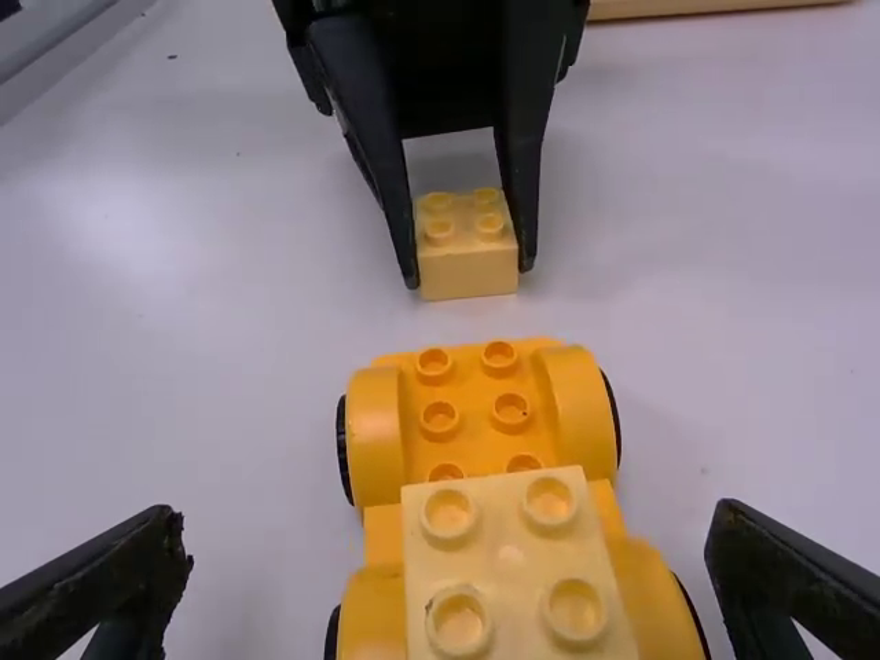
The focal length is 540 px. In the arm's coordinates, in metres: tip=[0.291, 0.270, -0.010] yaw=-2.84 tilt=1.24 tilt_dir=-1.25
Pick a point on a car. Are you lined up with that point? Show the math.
Car: pixel (579, 411)
Where the gripper would land if lowered straight down: (445, 534)
Gap right in the picture ≈ 0.028 m
Gap up in the picture ≈ 0.025 m
Picture right, in the arm's axes = (cos(yaw), sin(yaw)) = (cos(-2.84), sin(-2.84)) = (-0.955, -0.297)
Picture up, in the arm's axes = (-sin(yaw), cos(yaw)) = (0.297, -0.955)
Move = gap right * picture right + gap up * picture up = 0.028 * (-0.955, -0.297) + 0.025 * (0.297, -0.955) = (-0.019, -0.032) m
New position = tip + move = (0.291, 0.270) + (-0.019, -0.032) = (0.272, 0.238) m
Length of the move = sqrt((-0.019)^2 + (-0.032)^2) = 0.037 m
Lined up (within 0.02 m)? 0.037 >= 0.02, so no
